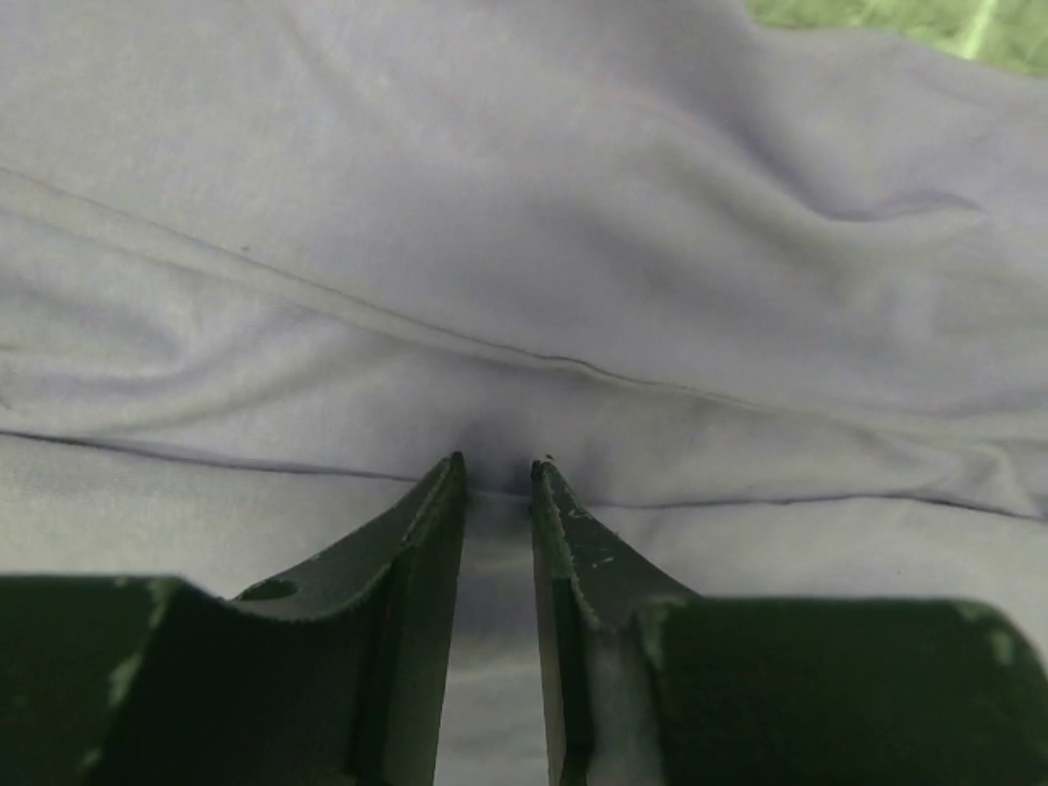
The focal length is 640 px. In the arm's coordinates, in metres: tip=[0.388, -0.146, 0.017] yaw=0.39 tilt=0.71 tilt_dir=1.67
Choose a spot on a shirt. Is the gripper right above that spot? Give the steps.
Shirt: at (524, 215)
Spot straight below the gripper: (489, 462)
Error right in the picture: about 0.006 m
Error up in the picture: about 0.058 m
Picture right, in the arm's axes = (cos(yaw), sin(yaw)) = (cos(0.39), sin(0.39)) = (0.925, 0.380)
Picture up, in the arm's axes = (-sin(yaw), cos(yaw)) = (-0.380, 0.925)
Move = error right * picture right + error up * picture up = 0.006 * (0.925, 0.380) + 0.058 * (-0.380, 0.925) = (-0.016, 0.056) m
Goal = tip + move = (0.388, -0.146) + (-0.016, 0.056) = (0.372, -0.090) m
Distance to move = sqrt((-0.016)^2 + 0.056^2) = 0.058 m
Lined up (within 0.02 m)? 0.058 >= 0.02, so no
